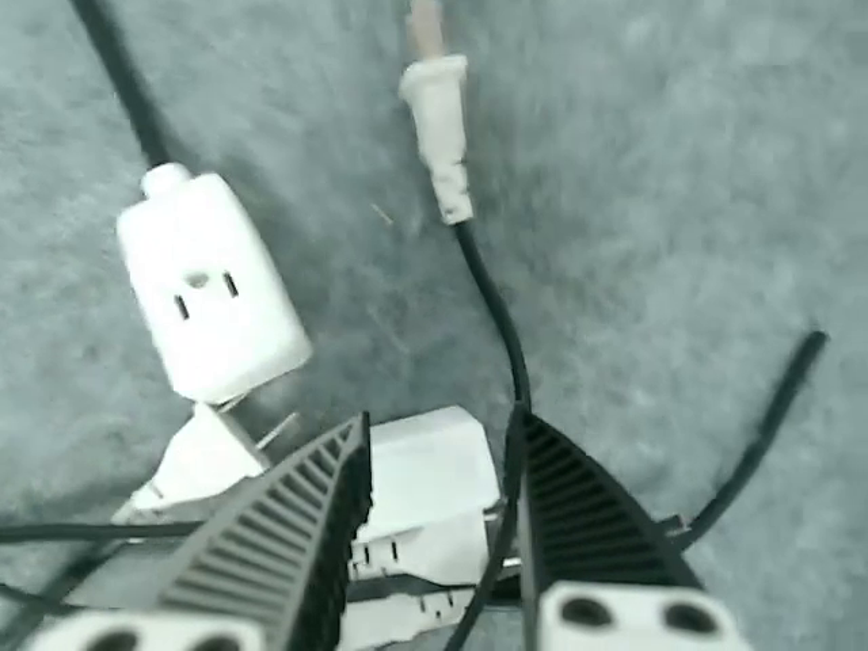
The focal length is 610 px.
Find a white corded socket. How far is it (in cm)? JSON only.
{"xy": [227, 331], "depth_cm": 15.1}
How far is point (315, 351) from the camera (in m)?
0.187
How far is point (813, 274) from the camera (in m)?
0.194
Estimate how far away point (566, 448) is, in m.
0.112
